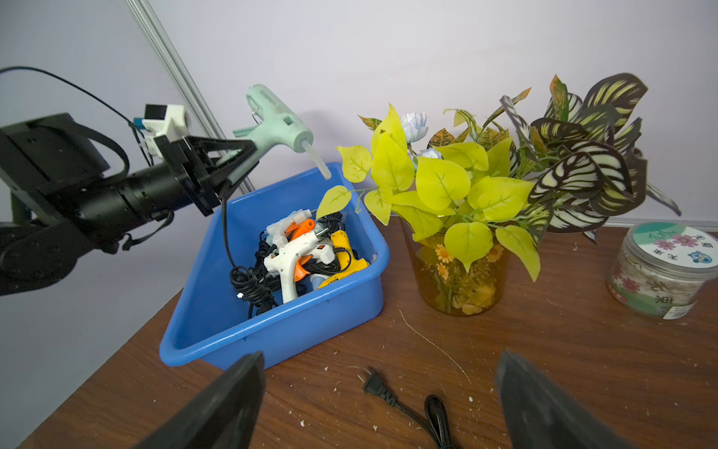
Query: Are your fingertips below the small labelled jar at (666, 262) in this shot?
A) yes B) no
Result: A
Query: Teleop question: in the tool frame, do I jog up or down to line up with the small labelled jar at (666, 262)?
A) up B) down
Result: B
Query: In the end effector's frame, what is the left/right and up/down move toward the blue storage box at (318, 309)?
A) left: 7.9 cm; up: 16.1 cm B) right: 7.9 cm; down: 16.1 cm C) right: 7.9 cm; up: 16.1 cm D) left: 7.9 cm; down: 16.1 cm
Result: D
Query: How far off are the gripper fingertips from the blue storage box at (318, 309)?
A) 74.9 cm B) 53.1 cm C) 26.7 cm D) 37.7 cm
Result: C
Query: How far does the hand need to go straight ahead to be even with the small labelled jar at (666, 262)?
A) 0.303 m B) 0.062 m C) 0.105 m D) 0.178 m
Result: D
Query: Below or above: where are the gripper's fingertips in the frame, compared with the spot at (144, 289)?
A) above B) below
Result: B
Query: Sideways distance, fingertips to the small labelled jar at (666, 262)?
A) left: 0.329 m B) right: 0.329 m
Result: B
